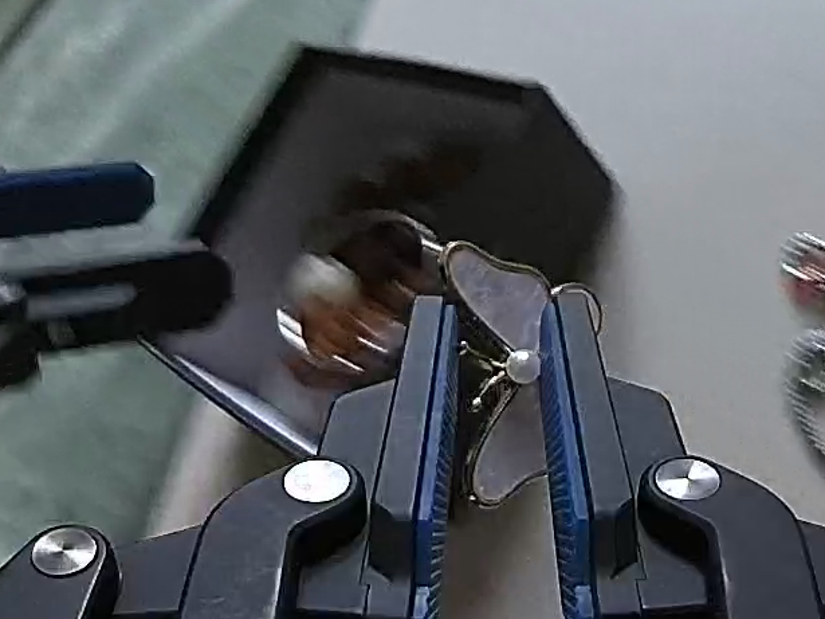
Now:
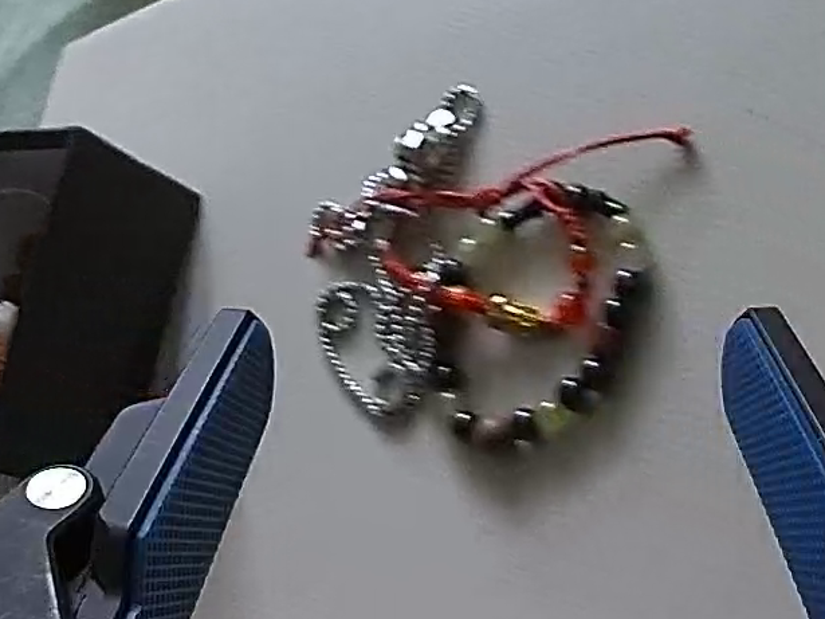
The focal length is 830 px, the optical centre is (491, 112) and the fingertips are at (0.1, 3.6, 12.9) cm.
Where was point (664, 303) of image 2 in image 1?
out of view
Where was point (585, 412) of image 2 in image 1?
out of view
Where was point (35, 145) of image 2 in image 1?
[436, 85]
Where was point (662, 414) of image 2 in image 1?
out of view
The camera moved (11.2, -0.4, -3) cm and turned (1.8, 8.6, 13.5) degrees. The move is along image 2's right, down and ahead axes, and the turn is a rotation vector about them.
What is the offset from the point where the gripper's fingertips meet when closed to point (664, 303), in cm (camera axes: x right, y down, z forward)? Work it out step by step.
Match in image 1: out of view, so can't triangulate
Depth ~ 18.4 cm
Right of the camera ~ 4.0 cm
Down from the camera ~ 4.4 cm
Offset = (right, down, depth) - fingertips = (4.0, 4.4, 18.4) - (0.1, 3.6, 12.9) = (3.9, 0.8, 5.5) cm
Would closing now pinch that exact spot? no
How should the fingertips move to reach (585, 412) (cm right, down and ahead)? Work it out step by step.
Match in image 1: out of view, so can't triangulate
Depth ~ 18.2 cm
Right of the camera ~ 2.2 cm
Down from the camera ~ 6.9 cm
Offset = (right, down, depth) - fingertips = (2.2, 6.9, 18.2) - (0.1, 3.6, 12.9) = (2.1, 3.3, 5.3) cm
Would closing now pinch that exact spot? no
